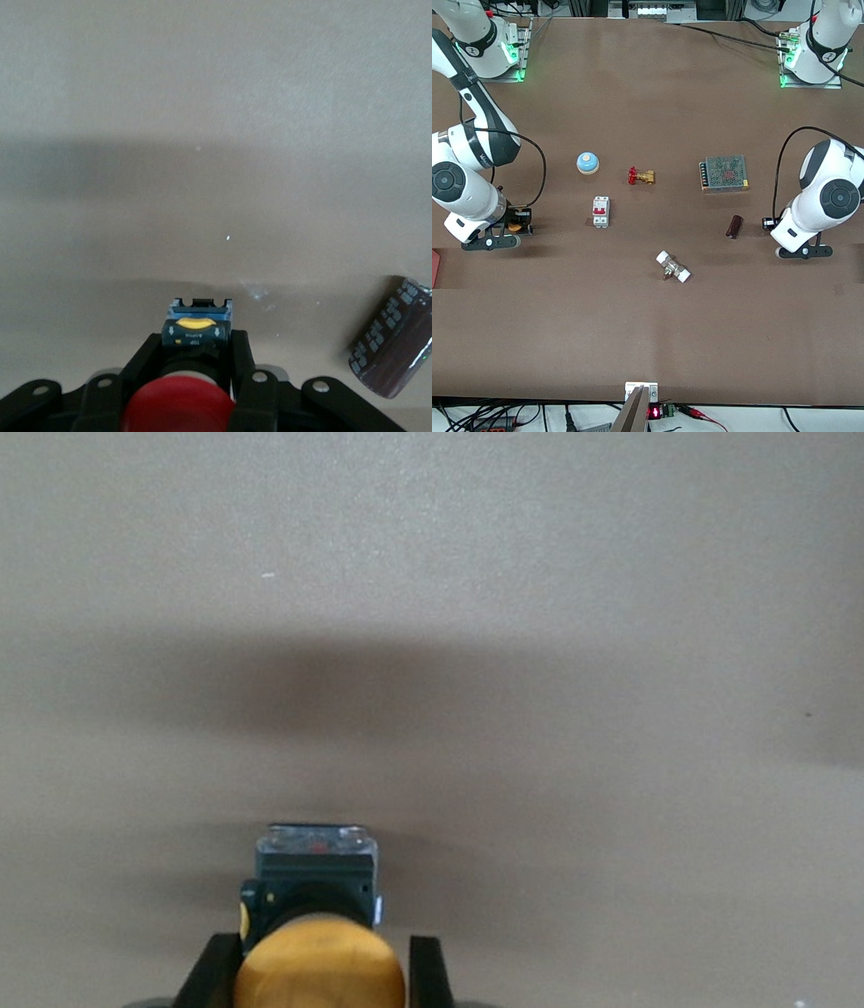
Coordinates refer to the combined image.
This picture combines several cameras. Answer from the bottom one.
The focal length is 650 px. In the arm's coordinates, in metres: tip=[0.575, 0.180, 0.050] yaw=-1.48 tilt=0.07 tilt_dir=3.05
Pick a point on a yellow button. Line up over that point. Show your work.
Yellow button: at (319, 995)
Going straight down, the gripper lands at: (329, 975)
Offset right in the image: about 0.000 m
Offset up in the image: about 0.014 m (measured parallel to the ground, though from here the point appears below the landing spot)
Image right, in the arm's axes = (cos(yaw), sin(yaw)) = (cos(-1.48), sin(-1.48)) = (0.091, -0.996)
Image up, in the arm's axes = (-sin(yaw), cos(yaw)) = (0.996, 0.091)
Move = offset right * image right + offset up * image up = 0.000 * (0.091, -0.996) + 0.014 * (0.996, 0.091) = (0.014, 0.001) m
Goal = tip + move = (0.575, 0.180) + (0.014, 0.001) = (0.589, 0.181) m
Distance to move = sqrt(0.014^2 + 0.001^2) = 0.014 m
Lined up already (within 0.02 m)? 0.014 < 0.02, so yes
